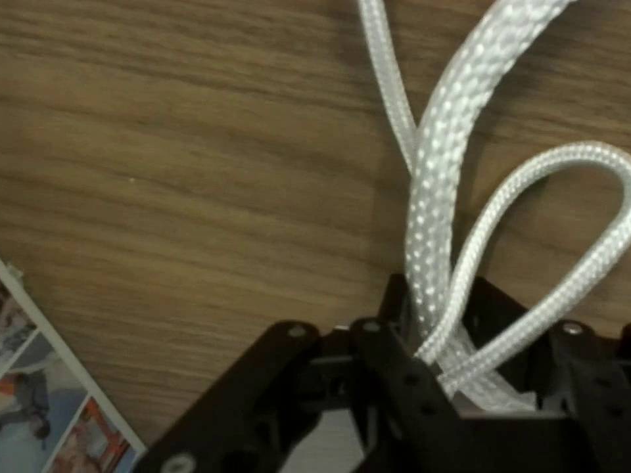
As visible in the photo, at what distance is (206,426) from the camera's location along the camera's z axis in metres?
0.091

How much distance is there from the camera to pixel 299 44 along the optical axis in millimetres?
140

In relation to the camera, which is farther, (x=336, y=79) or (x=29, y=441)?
(x=29, y=441)

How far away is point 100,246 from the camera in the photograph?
176mm

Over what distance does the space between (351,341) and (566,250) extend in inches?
3.41

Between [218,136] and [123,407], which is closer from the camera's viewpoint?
[218,136]

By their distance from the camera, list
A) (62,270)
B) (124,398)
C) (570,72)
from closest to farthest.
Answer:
1. (570,72)
2. (62,270)
3. (124,398)

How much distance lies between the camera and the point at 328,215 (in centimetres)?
16.1

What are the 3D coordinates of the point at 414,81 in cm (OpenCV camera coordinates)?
(2.9, -4.5, 14.0)

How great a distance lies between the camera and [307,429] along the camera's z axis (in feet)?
0.326

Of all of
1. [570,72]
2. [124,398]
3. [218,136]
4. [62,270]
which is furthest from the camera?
[124,398]

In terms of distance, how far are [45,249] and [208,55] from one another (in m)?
0.093

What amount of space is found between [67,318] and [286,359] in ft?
0.393

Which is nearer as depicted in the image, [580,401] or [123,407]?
[580,401]

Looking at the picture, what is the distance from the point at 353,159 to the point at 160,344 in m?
0.106

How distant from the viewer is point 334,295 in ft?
0.569

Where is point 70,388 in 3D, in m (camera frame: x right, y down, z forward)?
(-0.091, 0.057, 0.188)

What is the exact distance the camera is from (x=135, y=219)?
0.170 metres

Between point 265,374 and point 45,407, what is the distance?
0.114 m

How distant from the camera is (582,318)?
0.165 m

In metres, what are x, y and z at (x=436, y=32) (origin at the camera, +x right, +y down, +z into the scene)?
(0.034, -0.058, 0.134)

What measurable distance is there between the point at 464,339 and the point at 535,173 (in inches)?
2.15

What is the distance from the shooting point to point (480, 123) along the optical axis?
0.142 meters
